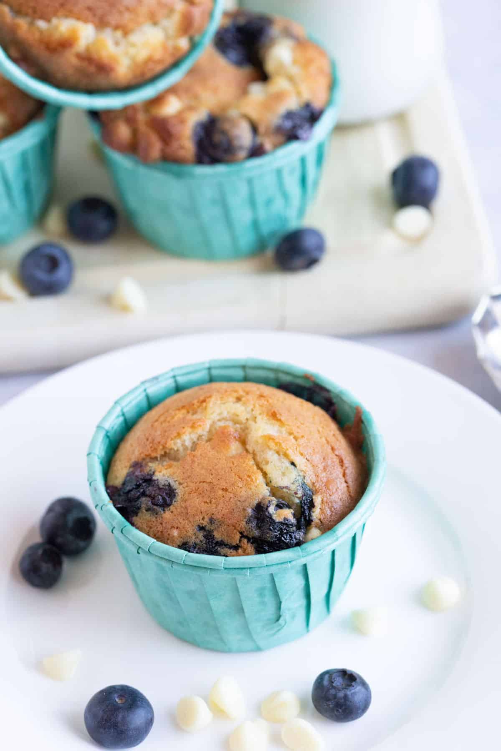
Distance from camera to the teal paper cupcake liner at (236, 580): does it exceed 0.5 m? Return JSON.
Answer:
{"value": false}
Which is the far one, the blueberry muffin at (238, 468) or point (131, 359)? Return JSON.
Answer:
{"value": "point (131, 359)"}
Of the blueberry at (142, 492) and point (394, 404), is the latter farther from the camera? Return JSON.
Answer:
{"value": true}
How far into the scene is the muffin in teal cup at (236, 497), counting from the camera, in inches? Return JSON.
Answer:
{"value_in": 12}
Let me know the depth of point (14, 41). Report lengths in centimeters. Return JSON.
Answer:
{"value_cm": 38}
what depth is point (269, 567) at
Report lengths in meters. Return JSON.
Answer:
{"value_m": 0.30}
